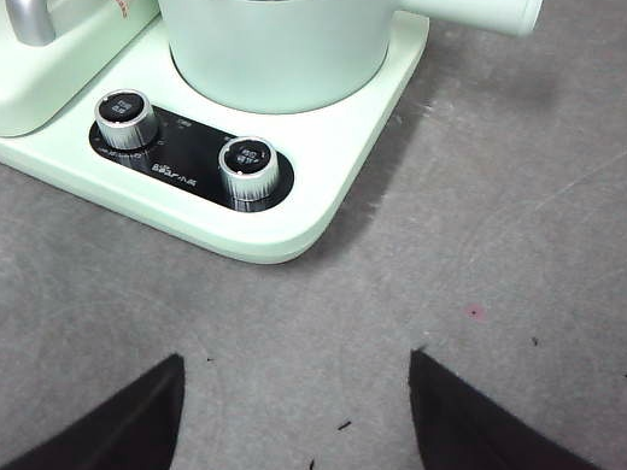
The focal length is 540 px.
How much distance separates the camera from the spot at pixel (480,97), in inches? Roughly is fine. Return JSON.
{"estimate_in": 17}
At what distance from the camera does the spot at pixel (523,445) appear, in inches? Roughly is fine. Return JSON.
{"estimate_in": 3}
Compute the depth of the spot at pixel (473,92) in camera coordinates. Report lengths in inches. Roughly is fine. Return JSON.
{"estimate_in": 18}
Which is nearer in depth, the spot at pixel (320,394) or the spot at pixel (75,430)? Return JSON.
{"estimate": "spot at pixel (75,430)"}
